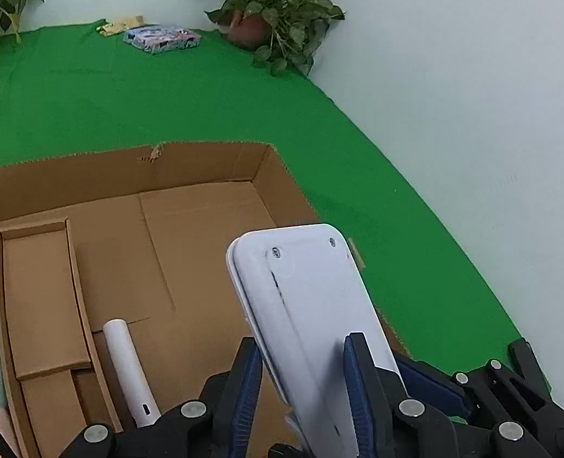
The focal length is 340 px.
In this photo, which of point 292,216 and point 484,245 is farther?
point 484,245

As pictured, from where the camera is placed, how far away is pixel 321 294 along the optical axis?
0.130 m

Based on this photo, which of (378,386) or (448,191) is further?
(448,191)

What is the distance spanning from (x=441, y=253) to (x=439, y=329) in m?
0.224

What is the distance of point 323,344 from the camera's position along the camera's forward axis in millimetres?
121

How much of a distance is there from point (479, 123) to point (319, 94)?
21.23 inches

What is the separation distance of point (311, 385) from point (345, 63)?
3.446 ft

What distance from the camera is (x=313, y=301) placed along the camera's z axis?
12.7 centimetres

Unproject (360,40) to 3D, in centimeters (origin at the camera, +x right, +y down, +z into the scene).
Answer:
(23.4, -58.8, 90.0)

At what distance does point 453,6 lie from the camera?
637 millimetres

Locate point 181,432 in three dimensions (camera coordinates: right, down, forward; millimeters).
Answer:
(-24, 47, 66)

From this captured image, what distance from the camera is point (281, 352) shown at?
0.114 metres

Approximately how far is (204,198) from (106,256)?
17.1 centimetres

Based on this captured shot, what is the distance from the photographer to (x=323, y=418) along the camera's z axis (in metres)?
0.110

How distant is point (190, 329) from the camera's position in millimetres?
359

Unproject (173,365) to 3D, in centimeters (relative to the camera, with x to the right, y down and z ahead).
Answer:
(-11.8, 14.5, 32.5)

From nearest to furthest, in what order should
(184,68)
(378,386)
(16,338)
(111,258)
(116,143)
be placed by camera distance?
1. (378,386)
2. (16,338)
3. (111,258)
4. (116,143)
5. (184,68)

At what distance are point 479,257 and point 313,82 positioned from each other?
78.5 centimetres

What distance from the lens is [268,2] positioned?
2.828 ft

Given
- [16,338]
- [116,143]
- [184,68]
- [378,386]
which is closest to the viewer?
[378,386]

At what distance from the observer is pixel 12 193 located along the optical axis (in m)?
0.319

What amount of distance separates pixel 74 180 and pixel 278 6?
2.760 ft

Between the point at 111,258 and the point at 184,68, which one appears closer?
the point at 111,258
